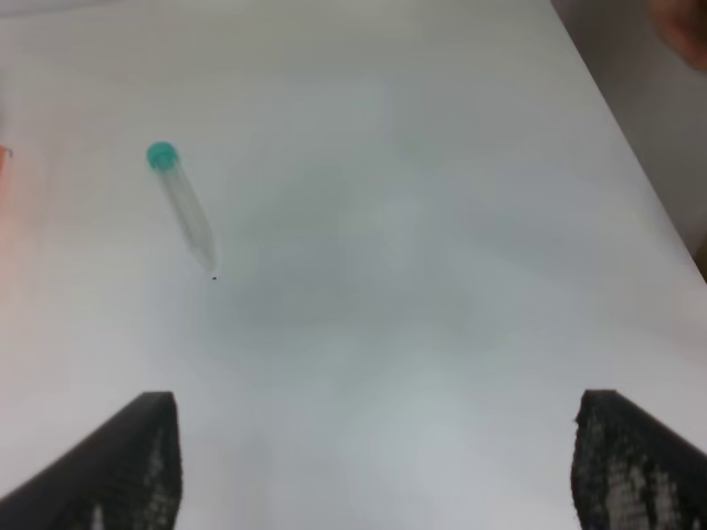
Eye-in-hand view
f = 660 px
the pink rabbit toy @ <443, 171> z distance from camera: Not found.
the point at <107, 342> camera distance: 42.1 cm.
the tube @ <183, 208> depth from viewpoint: 48.3 cm.
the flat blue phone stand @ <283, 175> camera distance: Not in this picture.
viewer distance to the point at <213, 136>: 52.5 cm.
